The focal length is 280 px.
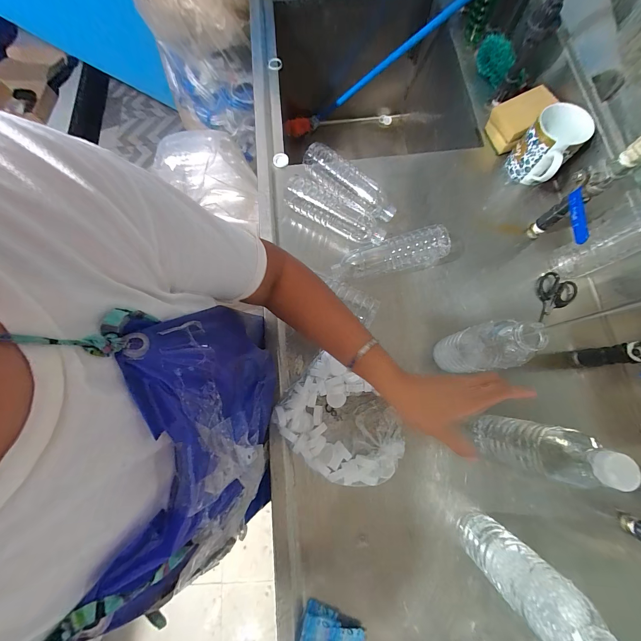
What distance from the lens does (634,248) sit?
42.5cm

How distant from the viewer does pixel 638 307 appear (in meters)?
0.51

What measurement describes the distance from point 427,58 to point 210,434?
105.1 cm

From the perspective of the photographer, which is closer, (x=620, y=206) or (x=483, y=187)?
(x=620, y=206)

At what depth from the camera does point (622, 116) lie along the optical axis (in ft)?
1.81

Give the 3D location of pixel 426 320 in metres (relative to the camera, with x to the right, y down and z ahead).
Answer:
(0.190, 0.000, 0.491)

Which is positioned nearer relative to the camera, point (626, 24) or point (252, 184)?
point (626, 24)

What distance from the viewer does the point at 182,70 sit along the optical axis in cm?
87.2

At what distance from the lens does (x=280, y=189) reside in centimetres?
54.0

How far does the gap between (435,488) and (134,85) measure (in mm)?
1855

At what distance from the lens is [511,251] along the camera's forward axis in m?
0.58

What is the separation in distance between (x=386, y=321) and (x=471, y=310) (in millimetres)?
147

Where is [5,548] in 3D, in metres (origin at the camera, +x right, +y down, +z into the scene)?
(-0.144, 0.104, 0.125)

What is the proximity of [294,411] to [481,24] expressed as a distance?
0.93 m

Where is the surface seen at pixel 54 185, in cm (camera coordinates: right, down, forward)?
(-14.0, -7.1, 14.5)

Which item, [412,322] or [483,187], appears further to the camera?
[483,187]

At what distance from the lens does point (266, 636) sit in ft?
3.58

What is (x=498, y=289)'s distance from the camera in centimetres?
60.3

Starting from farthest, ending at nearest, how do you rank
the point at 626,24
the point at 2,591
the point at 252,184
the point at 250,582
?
the point at 250,582 → the point at 252,184 → the point at 626,24 → the point at 2,591

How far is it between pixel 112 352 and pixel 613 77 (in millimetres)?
915

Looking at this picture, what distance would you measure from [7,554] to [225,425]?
0.417 ft

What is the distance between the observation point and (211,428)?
0.21m

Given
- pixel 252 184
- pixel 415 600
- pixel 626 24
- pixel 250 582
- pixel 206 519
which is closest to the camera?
pixel 206 519
